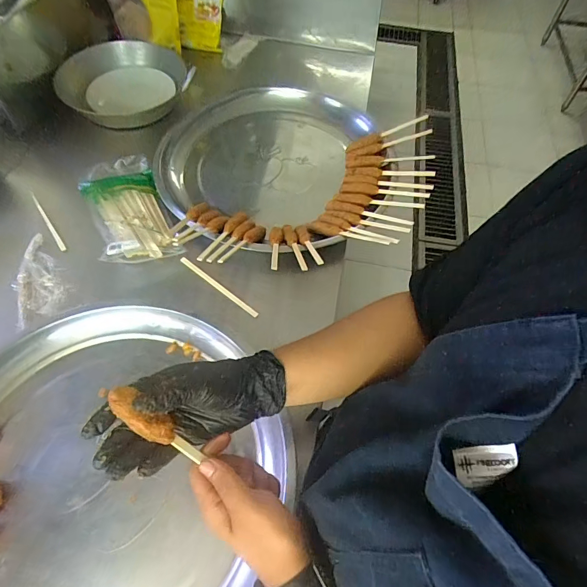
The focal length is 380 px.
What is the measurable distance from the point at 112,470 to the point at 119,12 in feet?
3.861

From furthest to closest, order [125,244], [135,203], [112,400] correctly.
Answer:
[135,203]
[125,244]
[112,400]

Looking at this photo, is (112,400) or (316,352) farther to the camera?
(316,352)

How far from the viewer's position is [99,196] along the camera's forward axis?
74.2cm

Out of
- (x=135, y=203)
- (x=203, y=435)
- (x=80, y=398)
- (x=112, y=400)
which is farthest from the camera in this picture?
(x=135, y=203)

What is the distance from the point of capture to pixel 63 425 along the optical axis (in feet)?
1.774

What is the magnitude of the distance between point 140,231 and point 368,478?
1.941 ft

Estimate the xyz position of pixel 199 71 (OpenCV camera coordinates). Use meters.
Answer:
(-0.276, -0.654, 1.130)

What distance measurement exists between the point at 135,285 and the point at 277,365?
0.399 m

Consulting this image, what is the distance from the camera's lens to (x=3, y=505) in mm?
488

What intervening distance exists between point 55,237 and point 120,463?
0.549 metres

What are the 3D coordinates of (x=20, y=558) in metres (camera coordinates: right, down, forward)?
(-0.325, 0.316, 0.459)

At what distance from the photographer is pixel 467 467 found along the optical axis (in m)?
0.211

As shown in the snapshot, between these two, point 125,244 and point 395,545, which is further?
point 125,244

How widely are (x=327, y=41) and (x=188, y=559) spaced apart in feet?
4.305

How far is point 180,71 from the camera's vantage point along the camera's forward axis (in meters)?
0.980

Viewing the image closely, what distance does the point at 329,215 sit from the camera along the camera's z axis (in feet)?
2.370

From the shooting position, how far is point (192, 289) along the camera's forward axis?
0.674 metres

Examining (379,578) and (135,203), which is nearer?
(379,578)

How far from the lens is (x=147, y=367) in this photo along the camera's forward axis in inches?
23.25

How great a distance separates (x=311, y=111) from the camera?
91.9cm

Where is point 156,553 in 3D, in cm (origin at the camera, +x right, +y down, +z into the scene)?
(-16.5, 31.3, 46.4)

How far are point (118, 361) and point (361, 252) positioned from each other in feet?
1.411
